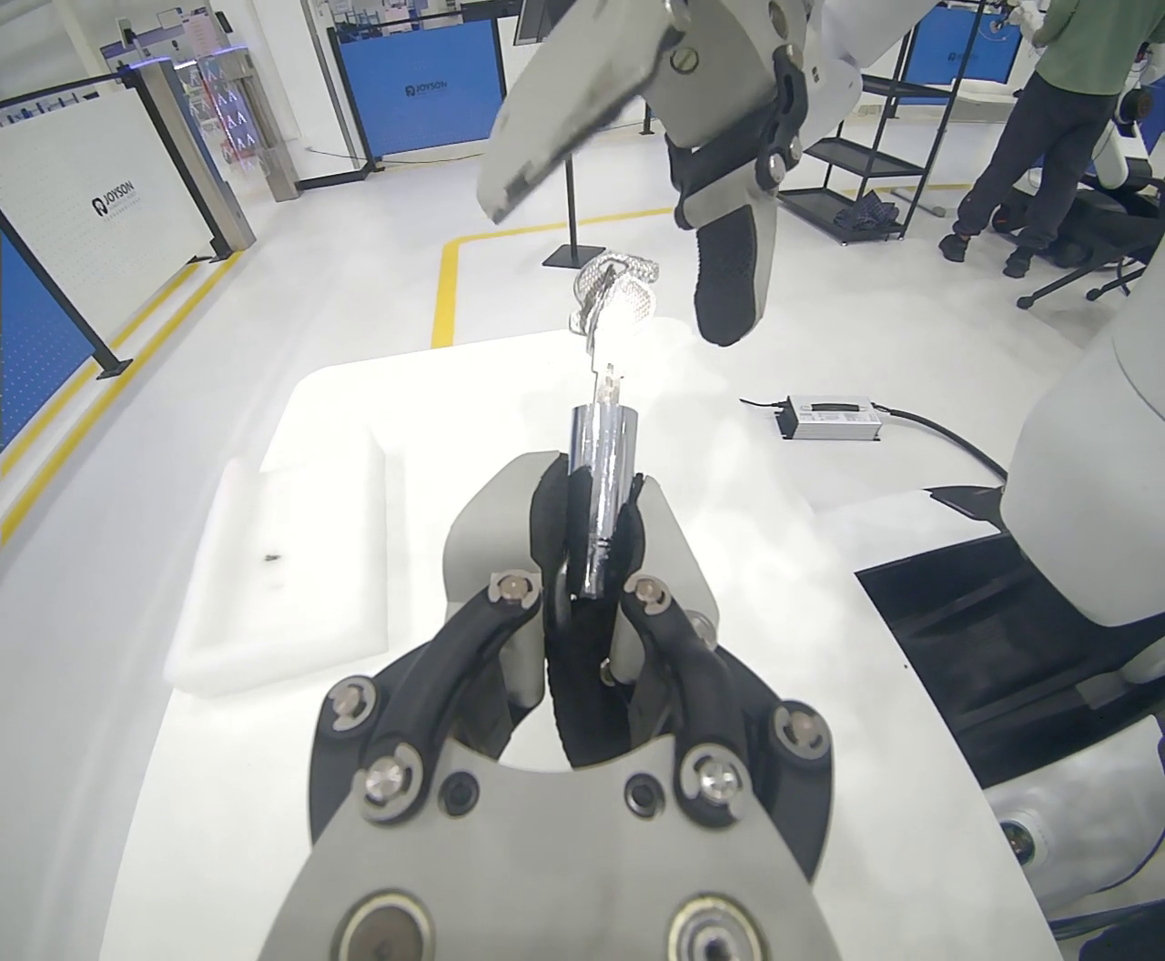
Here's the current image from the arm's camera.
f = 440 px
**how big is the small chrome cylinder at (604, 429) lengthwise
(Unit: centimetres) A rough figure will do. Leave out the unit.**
5

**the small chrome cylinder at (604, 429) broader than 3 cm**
no

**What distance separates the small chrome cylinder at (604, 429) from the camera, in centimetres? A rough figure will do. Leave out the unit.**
12

